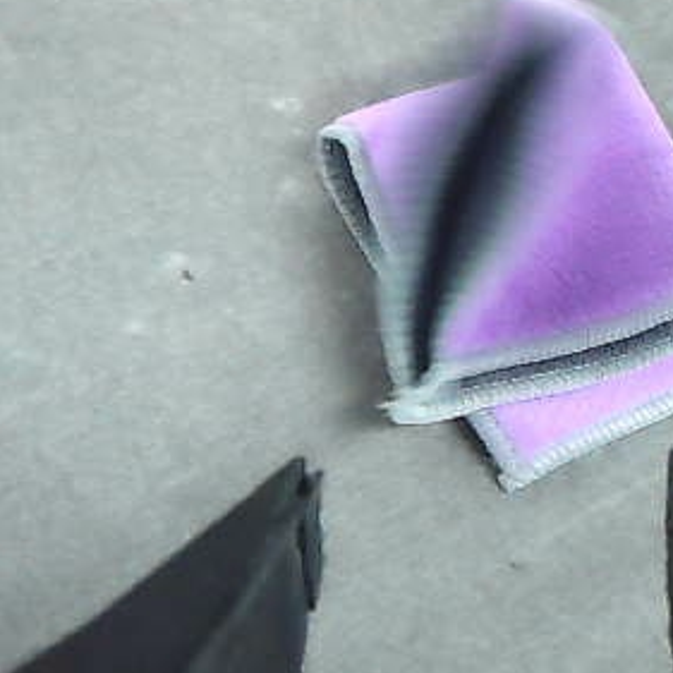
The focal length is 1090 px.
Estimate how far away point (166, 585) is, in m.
0.095
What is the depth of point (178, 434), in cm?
28.7
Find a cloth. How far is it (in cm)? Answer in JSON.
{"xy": [566, 298], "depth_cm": 31.7}
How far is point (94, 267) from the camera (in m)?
0.307
